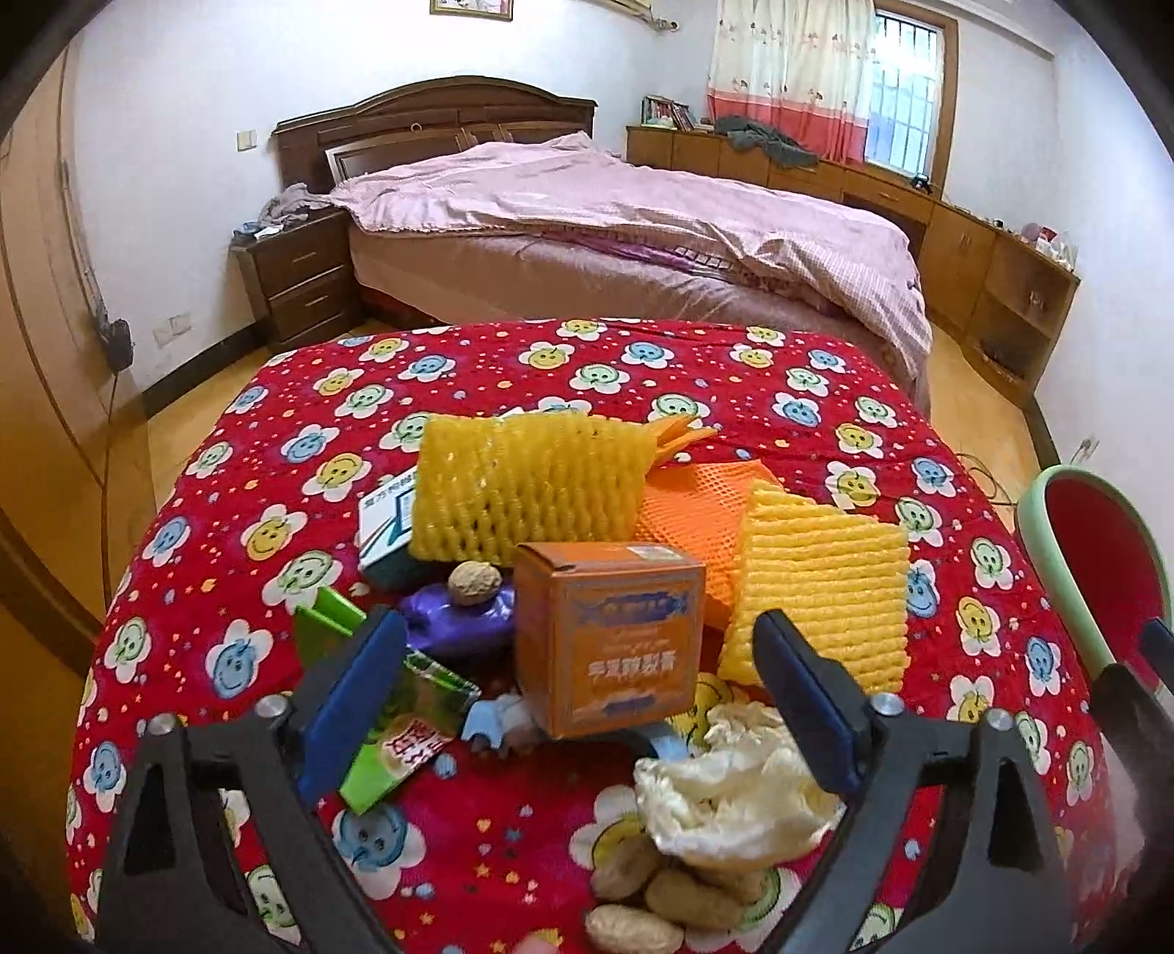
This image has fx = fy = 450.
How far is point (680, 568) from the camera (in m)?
0.115
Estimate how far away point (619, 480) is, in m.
0.159
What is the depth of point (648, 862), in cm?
9.7
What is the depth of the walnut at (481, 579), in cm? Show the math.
Actual size: about 1.8 cm
Edge pixels: (448, 591), (501, 573)
Apparent size = sqrt((501 - 448)^2 + (591 - 573)^2) = 56 px
Distance from the camera = focal length * actual size / apparent size = 450 * 1.8 / 56 = 14.5 cm
